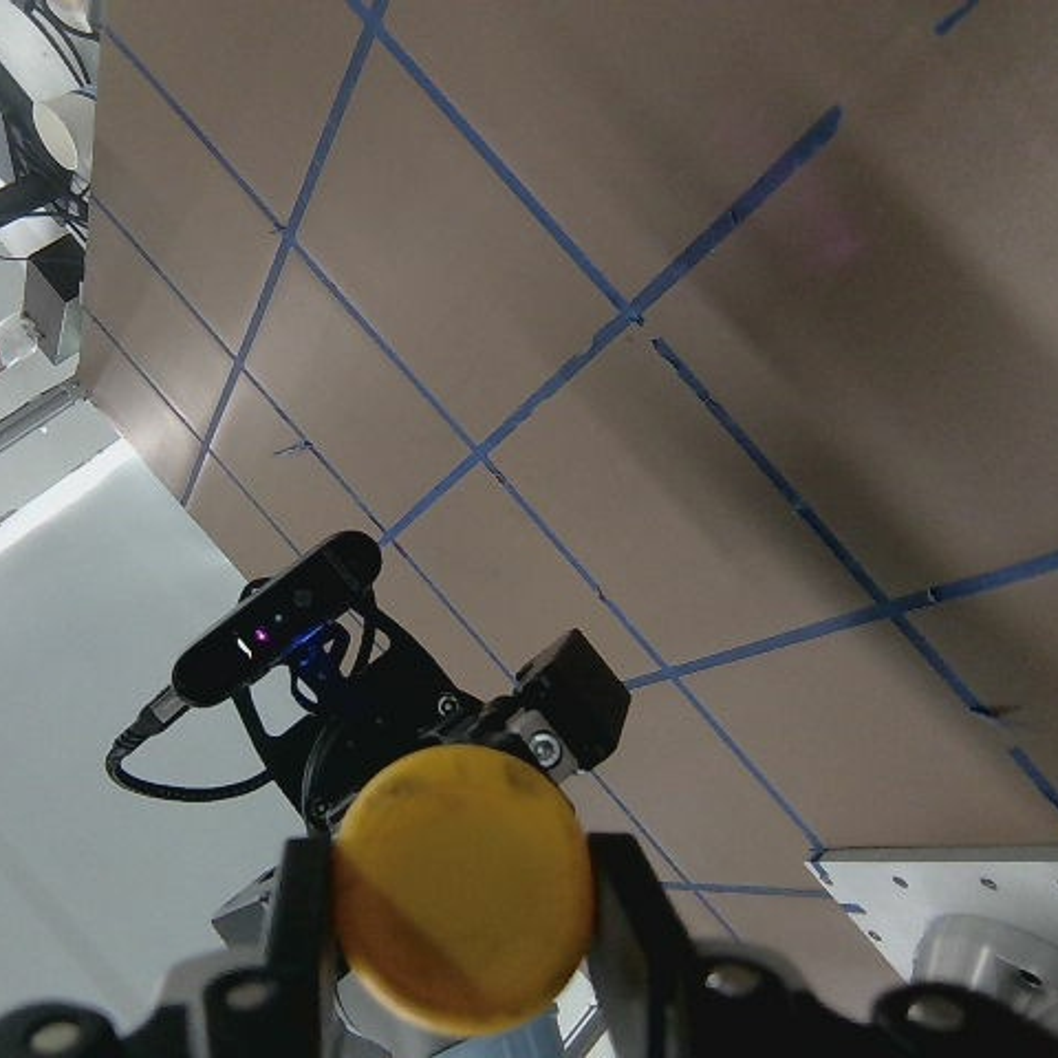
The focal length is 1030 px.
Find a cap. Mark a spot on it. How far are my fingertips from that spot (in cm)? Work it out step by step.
Where the fingertips would meet: pixel (458, 898), depth ≈ 16.0 cm
Cap: pixel (463, 882), depth ≈ 14.5 cm
Ahead = object depth - fingertip depth = 14.5 - 16.0 = -1.5 cm
Right of the fingertips ≈ 0.0 cm
Down from the fingertips ≈ -0.8 cm
Straight-line distance = sqrt(ahead^2 + right^2 + down^2) = sqrt((-1.5)^2 + 0.0^2 + (-0.8)^2) = 1.7 cm
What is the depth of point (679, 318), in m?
0.60
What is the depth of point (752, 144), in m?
0.50
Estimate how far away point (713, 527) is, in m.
0.70
